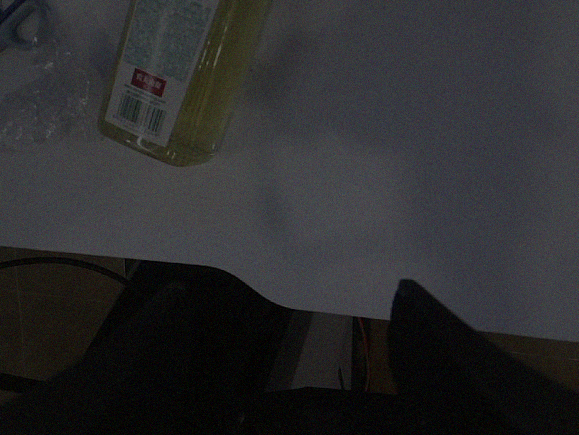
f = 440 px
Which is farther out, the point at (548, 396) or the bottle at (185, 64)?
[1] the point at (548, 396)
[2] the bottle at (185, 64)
[2]
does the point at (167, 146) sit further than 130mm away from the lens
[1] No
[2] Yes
[2]
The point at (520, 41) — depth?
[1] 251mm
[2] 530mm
[1]
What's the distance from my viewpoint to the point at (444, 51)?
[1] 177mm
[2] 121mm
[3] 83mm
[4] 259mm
[4]
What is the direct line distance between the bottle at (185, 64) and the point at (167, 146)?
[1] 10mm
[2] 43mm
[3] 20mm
[2]
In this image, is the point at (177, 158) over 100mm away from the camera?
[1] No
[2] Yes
[2]
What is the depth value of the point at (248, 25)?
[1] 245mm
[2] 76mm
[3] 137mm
[1]
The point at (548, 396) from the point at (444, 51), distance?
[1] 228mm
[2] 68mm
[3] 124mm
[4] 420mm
[1]
